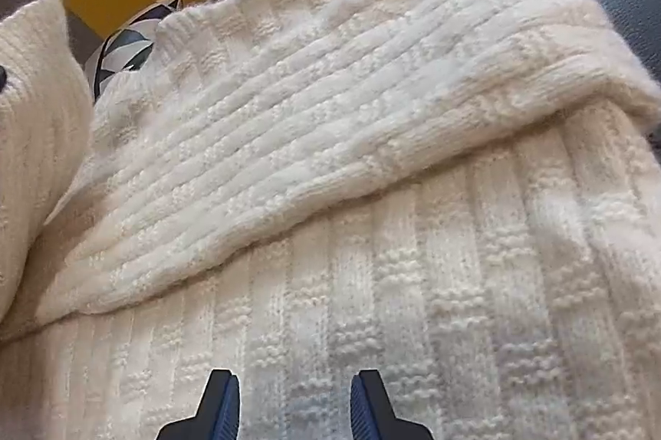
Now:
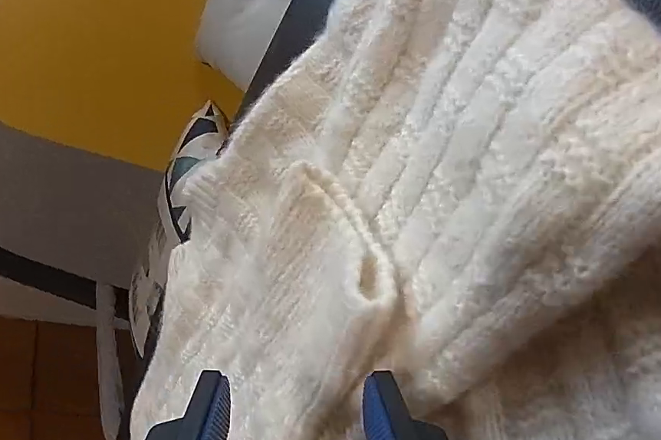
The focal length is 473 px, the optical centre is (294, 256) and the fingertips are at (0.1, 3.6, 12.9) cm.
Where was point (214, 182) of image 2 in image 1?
[198, 20]
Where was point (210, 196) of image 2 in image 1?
[187, 32]
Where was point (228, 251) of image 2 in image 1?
[181, 79]
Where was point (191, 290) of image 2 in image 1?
[125, 107]
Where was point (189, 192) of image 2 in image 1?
[165, 26]
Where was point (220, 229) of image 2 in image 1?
[181, 61]
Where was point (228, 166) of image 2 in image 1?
[221, 11]
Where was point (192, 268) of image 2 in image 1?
[134, 89]
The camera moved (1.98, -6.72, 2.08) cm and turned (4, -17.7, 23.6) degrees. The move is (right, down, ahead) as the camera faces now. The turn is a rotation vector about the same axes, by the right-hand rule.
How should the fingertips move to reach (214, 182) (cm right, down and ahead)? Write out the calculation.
Same point in image 1: (198, 20)
Lens distortion: too large to triangulate
Depth by eye ≈ 27.1 cm
Right of the camera = (x − centre x) × depth ÷ focal length = (214 − 294) × 27.1 ÷ 473 = -4.6 cm
Down from the camera = (y − centre y) × depth ÷ focal length = (182 − 256) × 27.1 ÷ 473 = -4.2 cm
Offset = (right, down, depth) − fingertips = (-4.6, -4.2, 27.1) − (0.1, 3.6, 12.9) = (-4.7, -7.8, 14.2) cm
Between the fingers? no
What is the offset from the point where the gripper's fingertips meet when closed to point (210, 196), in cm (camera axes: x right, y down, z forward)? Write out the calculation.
Same point in image 1: (187, 32)
Lens distortion: too large to triangulate
Depth by eye ≈ 28.1 cm
Right of the camera = (x − centre x) × depth ÷ focal length = (210 − 294) × 28.1 ÷ 473 = -5.0 cm
Down from the camera = (y − centre y) × depth ÷ focal length = (196 − 256) × 28.1 ÷ 473 = -3.6 cm
Offset = (right, down, depth) − fingertips = (-5.0, -3.6, 28.1) − (0.1, 3.6, 12.9) = (-5.1, -7.2, 15.2) cm
Between the fingers? no
